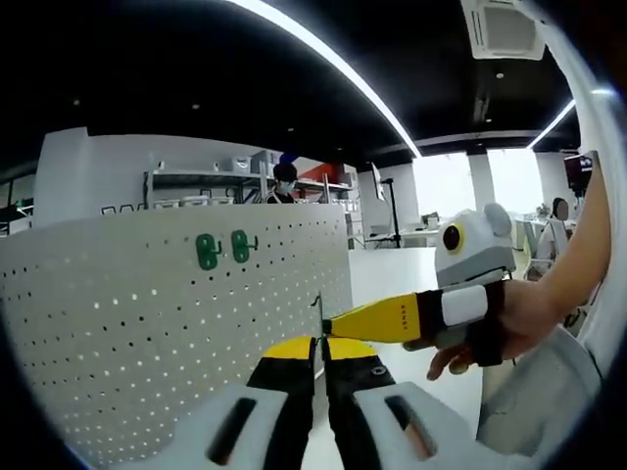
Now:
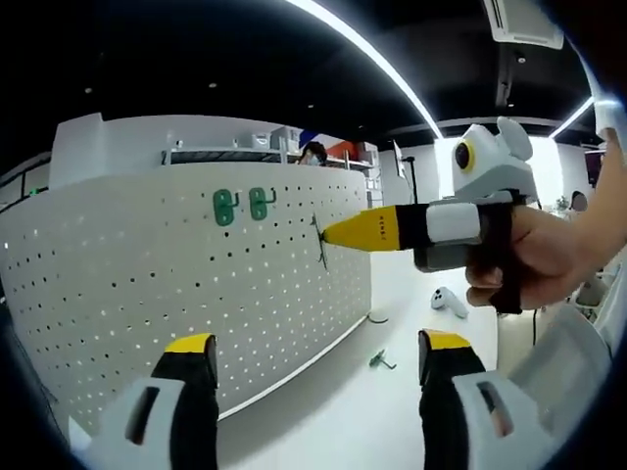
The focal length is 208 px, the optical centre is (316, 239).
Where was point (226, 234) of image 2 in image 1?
[210, 278]
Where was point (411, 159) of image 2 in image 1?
[390, 180]
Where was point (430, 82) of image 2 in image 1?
[408, 102]
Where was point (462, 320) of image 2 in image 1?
hidden
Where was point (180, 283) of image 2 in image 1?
[168, 326]
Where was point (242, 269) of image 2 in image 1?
[227, 311]
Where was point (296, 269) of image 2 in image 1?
[279, 307]
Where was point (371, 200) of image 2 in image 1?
[351, 222]
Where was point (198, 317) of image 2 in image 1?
[188, 357]
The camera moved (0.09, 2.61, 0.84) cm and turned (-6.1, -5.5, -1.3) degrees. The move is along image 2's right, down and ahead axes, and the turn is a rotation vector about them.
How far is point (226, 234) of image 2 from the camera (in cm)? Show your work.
In image 1: (210, 278)
Lens distortion: too large to triangulate
Estimated depth ≈ 24.2 cm
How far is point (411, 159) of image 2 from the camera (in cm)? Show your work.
In image 1: (390, 180)
Lens distortion: too large to triangulate
Estimated depth ≈ 189.6 cm
